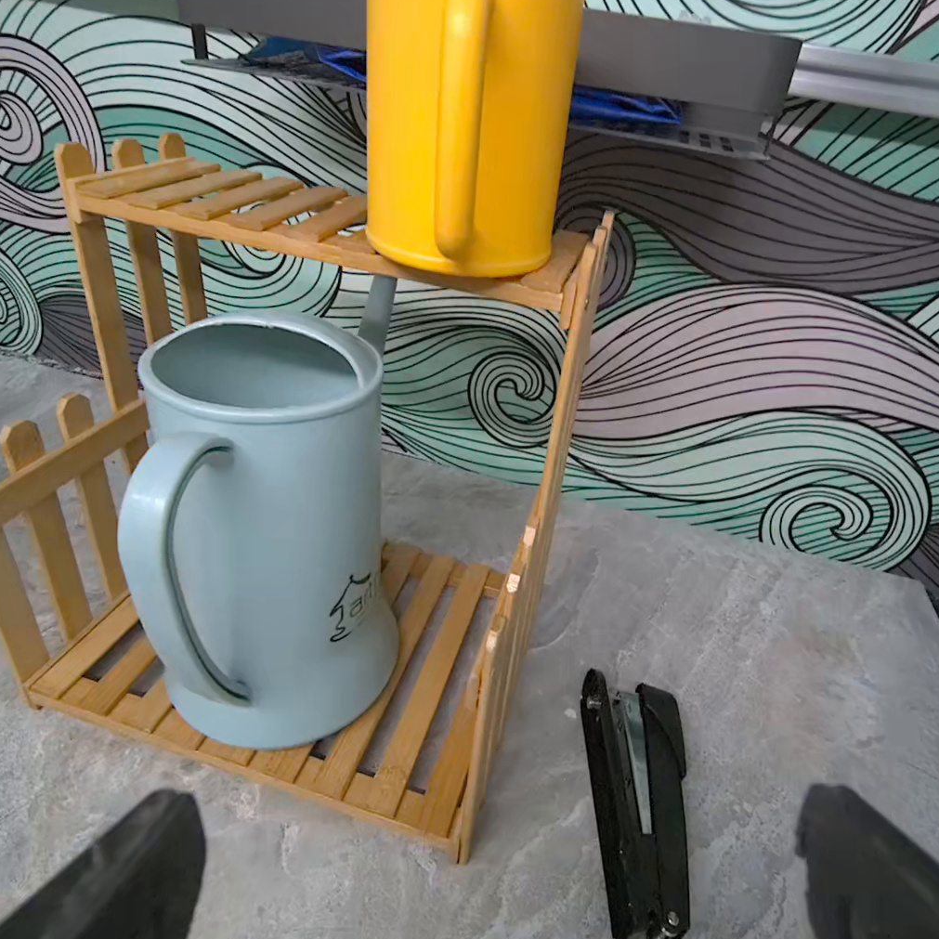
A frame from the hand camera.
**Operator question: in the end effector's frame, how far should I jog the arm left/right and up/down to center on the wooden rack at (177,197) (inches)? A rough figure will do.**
left: 7 in, up: 2 in

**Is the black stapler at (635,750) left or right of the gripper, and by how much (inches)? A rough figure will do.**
right: 4 in

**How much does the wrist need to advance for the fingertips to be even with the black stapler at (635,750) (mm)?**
about 217 mm

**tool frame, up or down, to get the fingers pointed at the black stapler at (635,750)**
down

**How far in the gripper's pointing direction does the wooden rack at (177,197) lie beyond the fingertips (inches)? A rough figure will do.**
about 12 in

